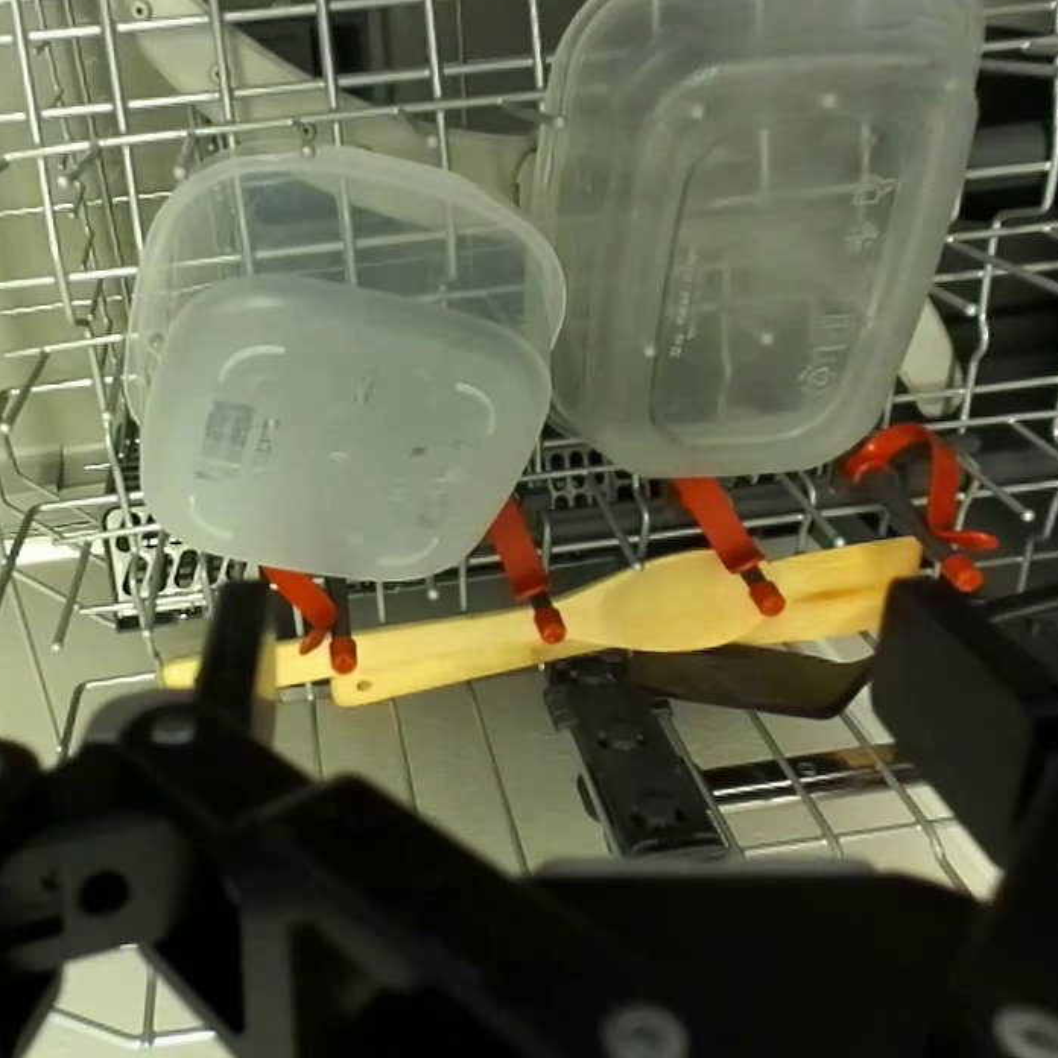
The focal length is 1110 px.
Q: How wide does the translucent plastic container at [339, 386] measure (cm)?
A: The translucent plastic container at [339, 386]: about 16.3 cm.
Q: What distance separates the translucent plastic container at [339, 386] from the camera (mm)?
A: About 392 mm.
